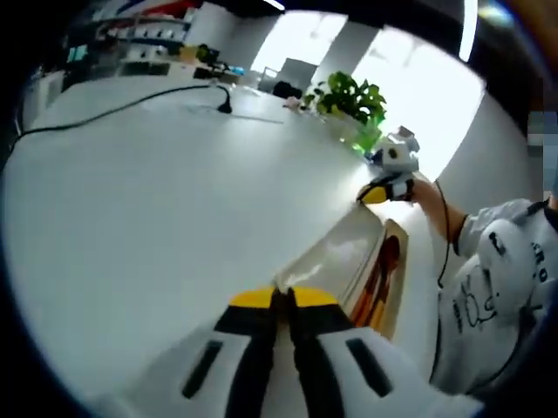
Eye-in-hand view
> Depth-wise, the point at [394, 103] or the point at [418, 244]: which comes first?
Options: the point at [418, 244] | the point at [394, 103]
the point at [418, 244]
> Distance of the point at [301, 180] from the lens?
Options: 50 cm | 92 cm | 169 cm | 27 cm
27 cm
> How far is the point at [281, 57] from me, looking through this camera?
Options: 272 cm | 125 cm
272 cm
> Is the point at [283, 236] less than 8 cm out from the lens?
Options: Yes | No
No
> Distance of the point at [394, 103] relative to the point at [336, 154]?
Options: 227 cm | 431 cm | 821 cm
227 cm
